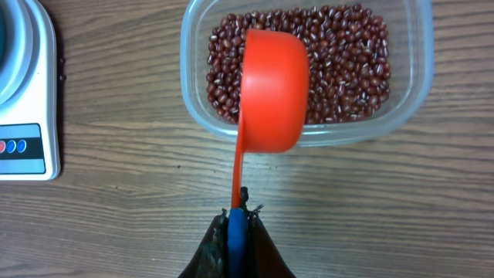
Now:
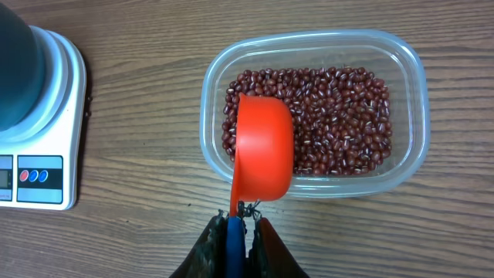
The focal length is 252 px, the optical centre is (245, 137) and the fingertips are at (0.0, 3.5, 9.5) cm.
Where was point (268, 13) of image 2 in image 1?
out of view
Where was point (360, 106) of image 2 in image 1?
[356, 48]
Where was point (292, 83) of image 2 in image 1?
[281, 27]
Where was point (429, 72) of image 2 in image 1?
[433, 9]
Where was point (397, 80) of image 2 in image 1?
[399, 20]
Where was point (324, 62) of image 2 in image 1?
[316, 1]
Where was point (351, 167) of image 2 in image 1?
[347, 114]
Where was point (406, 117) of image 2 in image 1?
[406, 60]
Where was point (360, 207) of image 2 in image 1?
[356, 158]
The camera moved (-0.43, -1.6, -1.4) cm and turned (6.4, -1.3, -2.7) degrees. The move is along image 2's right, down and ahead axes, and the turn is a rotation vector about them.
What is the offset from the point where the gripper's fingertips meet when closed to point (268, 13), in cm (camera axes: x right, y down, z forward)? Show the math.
In image 1: out of view, so can't triangulate
Estimated depth ≈ 27.6 cm
Right of the camera = (x - centre x) × depth / focal length = (268 - 245) × 27.6 / 252 = 2.5 cm
Down from the camera = (y - centre y) × depth / focal length = (13 - 137) × 27.6 / 252 = -13.6 cm
From the fingertips = (right, down, depth) - fingertips = (2.5, -13.6, 27.6) - (0.0, 3.5, 9.5) = (2.5, -17.1, 18.1) cm
Between the fingers? no
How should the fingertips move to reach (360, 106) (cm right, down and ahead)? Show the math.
In image 1: (356, 48)
Lens distortion: small
Without the rotation = (356, 48) rotated by (-6.4, 1.3, 2.7) degrees = (363, 83)
Shift in y = 83 - 106 = -23 px
Pixels from centre = 83 - 137 = -54 px
Depth = (focal length × move down - pixels from centre × move ahead) / shift = (252 × (-1.6) - (-54) × (-1.4)) / (-23) = (-403.2 - 75.6) / (-23) = -478.8 / (-23) = 20.8 cm
Right of the camera = (x - centre x) × depth / focal length = (360 - 245) × 20.8 / 252 = 9.5 cm
Down from the camera = (y - centre y) × depth / focal length = (106 - 137) × 20.8 / 252 = -2.6 cm
From the fingertips = (right, down, depth) - fingertips = (9.5, -2.6, 20.8) - (0.0, 3.5, 9.5) = (9.5, -6.1, 11.3) cm
Between the fingers? no
